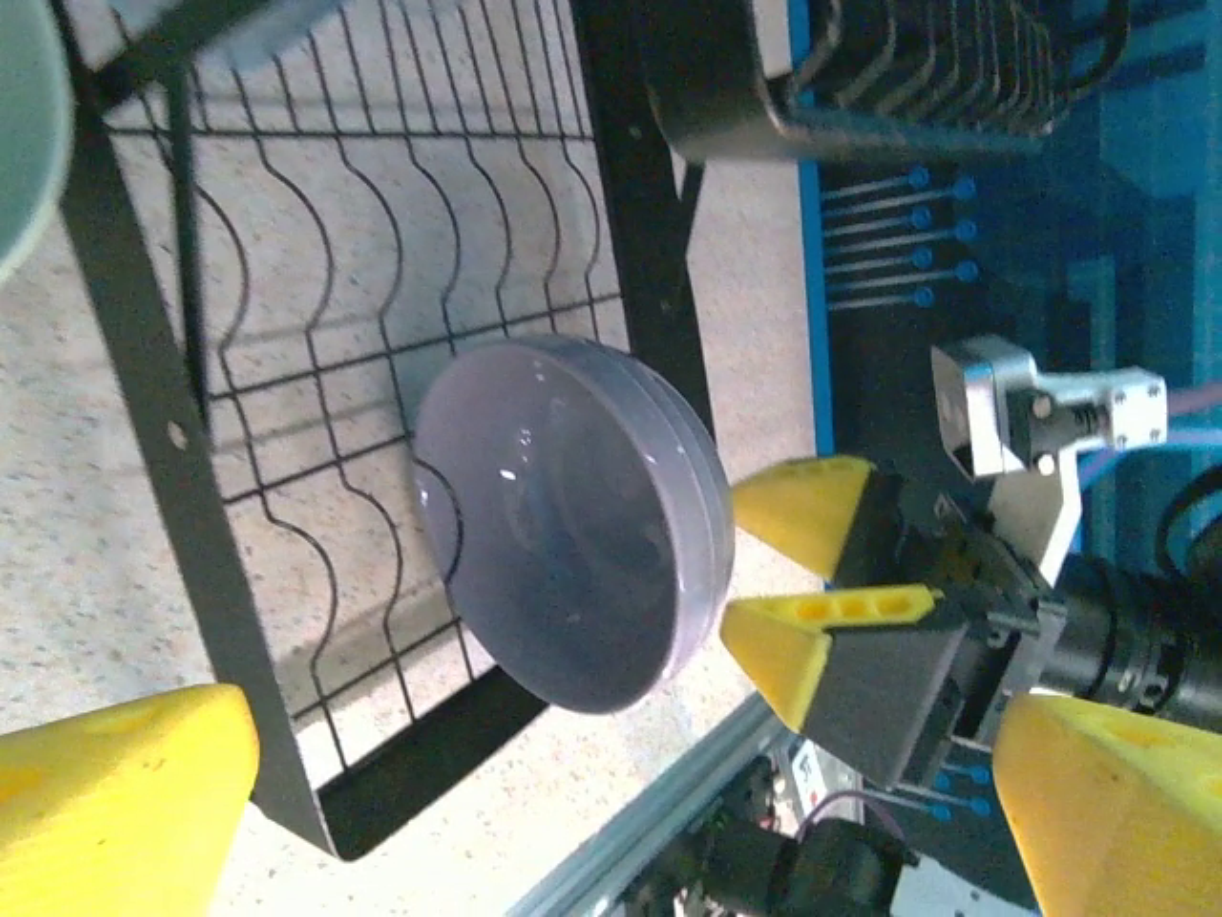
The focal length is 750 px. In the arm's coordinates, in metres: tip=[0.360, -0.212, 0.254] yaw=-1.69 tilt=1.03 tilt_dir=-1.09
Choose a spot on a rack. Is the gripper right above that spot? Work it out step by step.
Rack: at (210, 575)
Going straight down, the gripper lands at: (29, 576)
Gap right in the image ~ 0.035 m
Gap up in the image ~ 0.000 m
Image right, in the arm's axes = (cos(yaw), sin(yaw)) = (cos(-1.69), sin(-1.69)) = (-0.119, -0.993)
Image up, in the arm's axes = (-sin(yaw), cos(yaw)) = (0.993, -0.119)
Move = gap right * image right + gap up * image up = 0.035 * (-0.119, -0.993) + 0.000 * (0.993, -0.119) = (-0.004, -0.035) m
Target = tip + move = (0.360, -0.212) + (-0.004, -0.035) = (0.356, -0.247) m
Length of the move = sqrt((-0.004)**2 + (-0.035)**2) = 0.035 m
Lined up (within 0.02 m)? 0.035 >= 0.02, so no
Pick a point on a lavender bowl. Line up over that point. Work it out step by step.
Lavender bowl: at (566, 516)
Going straight down, the gripper lands at: (29, 576)
Gap right in the image ~ 0.190 m
Gap up in the image ~ 0.014 m
Image right, in the arm's axes = (cos(yaw), sin(yaw)) = (cos(-1.69), sin(-1.69)) = (-0.119, -0.993)
Image up, in the arm's axes = (-sin(yaw), cos(yaw)) = (0.993, -0.119)
Move = gap right * image right + gap up * image up = 0.190 * (-0.119, -0.993) + 0.014 * (0.993, -0.119) = (-0.009, -0.190) m
Target = tip + move = (0.360, -0.212) + (-0.009, -0.190) = (0.351, -0.402) m
Length of the move = sqrt((-0.009)**2 + (-0.190)**2) = 0.190 m
Already lined up (within 0.02 m)? 0.190 >= 0.02, so no
